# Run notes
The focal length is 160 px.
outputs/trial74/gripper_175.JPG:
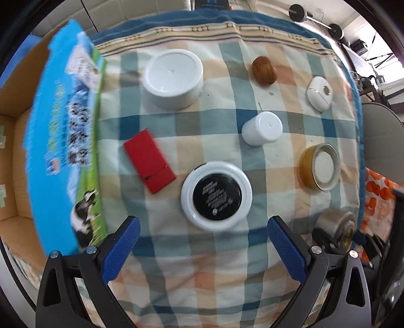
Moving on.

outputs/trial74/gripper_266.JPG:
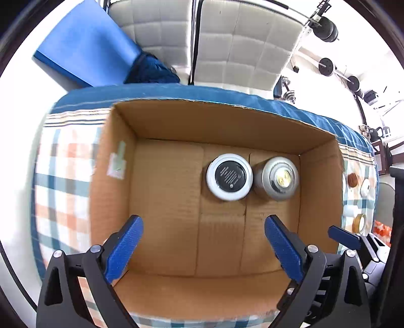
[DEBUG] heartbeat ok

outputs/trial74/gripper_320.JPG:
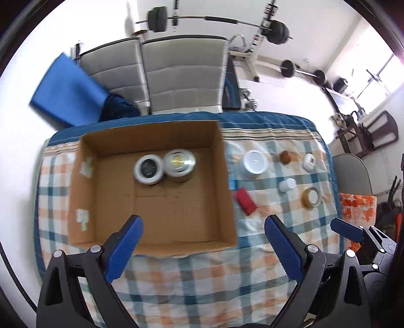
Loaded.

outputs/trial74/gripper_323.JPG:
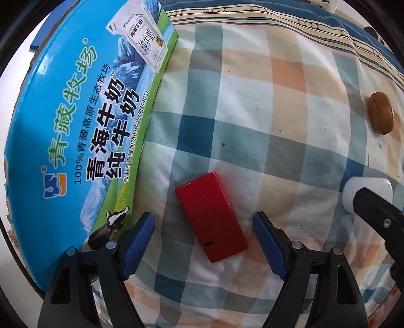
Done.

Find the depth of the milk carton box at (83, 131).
6.4 centimeters
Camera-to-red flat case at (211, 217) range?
11.0 centimeters
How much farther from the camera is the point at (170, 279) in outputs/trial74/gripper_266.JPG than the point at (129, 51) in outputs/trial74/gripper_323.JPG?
14.2 centimeters
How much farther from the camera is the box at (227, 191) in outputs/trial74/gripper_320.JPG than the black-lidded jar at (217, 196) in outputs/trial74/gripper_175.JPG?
13.6 centimeters
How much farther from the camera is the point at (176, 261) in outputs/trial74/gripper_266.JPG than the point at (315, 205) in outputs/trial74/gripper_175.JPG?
5.0 centimeters
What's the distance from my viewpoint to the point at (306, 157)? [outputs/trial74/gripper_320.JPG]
42.5 centimeters
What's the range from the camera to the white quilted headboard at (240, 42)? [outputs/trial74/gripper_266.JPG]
42.4 centimeters
